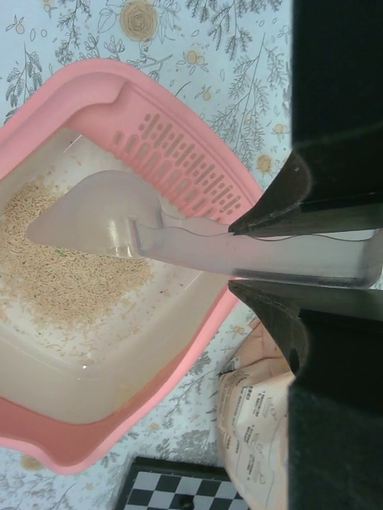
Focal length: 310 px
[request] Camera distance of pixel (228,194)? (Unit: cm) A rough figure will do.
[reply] 31
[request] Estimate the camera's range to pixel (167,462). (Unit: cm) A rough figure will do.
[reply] 51
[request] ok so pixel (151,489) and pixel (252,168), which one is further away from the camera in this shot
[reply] pixel (151,489)
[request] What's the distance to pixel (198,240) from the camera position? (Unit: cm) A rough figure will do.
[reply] 15
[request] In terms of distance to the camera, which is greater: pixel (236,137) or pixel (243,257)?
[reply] pixel (236,137)
